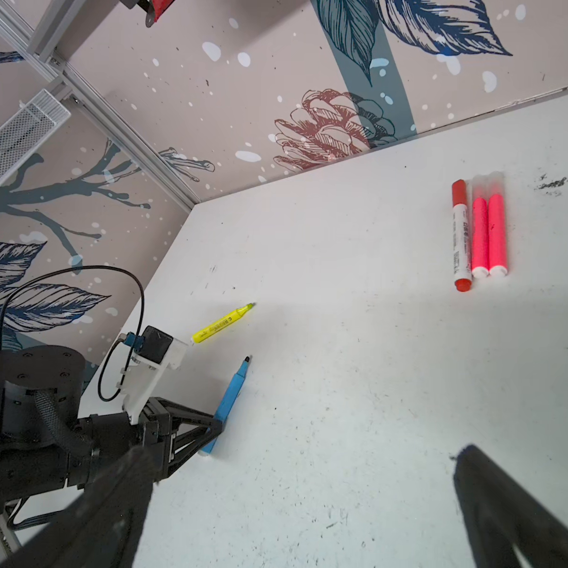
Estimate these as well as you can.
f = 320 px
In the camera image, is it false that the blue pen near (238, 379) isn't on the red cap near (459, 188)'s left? Yes.
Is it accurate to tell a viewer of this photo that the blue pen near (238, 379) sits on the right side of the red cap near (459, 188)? No.
